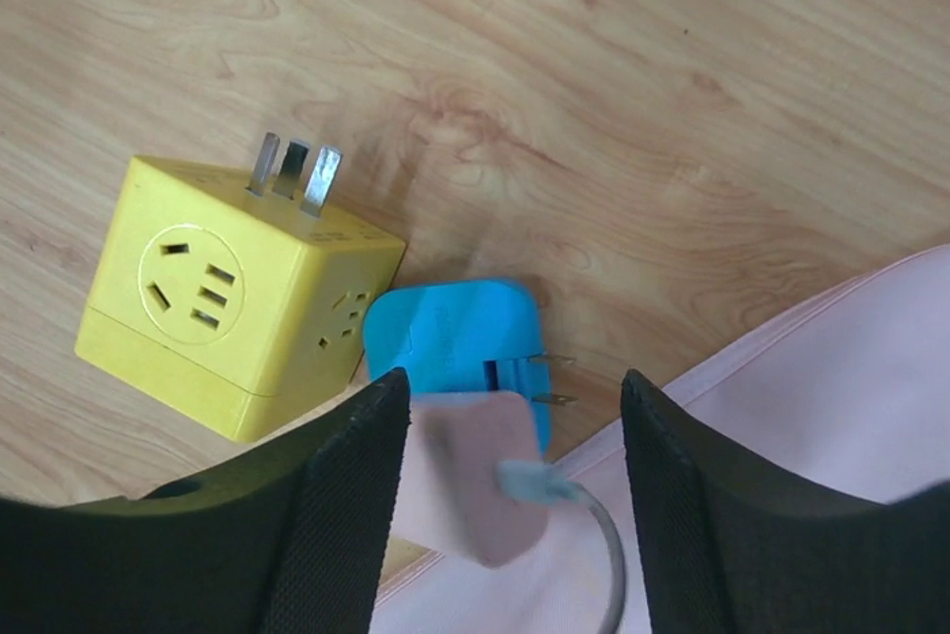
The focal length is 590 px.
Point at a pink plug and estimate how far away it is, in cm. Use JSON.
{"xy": [457, 517], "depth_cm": 14.1}
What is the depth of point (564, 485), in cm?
15.5
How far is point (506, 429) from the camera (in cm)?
15.5
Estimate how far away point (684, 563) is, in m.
0.084
